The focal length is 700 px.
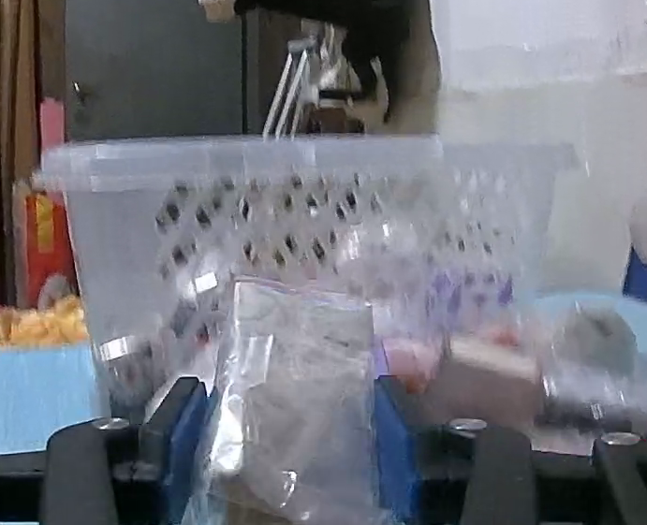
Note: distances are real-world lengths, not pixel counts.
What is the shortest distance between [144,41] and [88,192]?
103.23 inches

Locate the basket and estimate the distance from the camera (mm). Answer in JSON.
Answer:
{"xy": [316, 208], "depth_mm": 313}

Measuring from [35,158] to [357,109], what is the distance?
156.5cm

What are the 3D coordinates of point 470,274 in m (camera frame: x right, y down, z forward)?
(0.077, 0.007, 0.362)

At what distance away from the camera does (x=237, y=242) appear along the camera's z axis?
0.997 ft

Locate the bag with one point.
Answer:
[299, 428]

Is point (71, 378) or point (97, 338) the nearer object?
point (97, 338)

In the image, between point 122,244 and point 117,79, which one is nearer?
point 122,244

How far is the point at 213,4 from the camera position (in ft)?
4.576

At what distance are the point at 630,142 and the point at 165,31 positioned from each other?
219.2 cm

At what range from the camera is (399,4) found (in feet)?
4.775

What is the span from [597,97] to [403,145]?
0.856 m

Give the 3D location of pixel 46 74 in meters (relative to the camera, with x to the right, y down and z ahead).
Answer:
(-1.131, -0.767, 2.631)

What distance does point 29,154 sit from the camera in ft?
8.484

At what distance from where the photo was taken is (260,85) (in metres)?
2.872

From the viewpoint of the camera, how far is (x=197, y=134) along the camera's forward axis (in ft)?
9.325

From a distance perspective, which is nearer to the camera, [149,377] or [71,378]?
[149,377]

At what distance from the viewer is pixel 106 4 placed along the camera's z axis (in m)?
2.581

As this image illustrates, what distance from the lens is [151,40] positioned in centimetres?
268.9
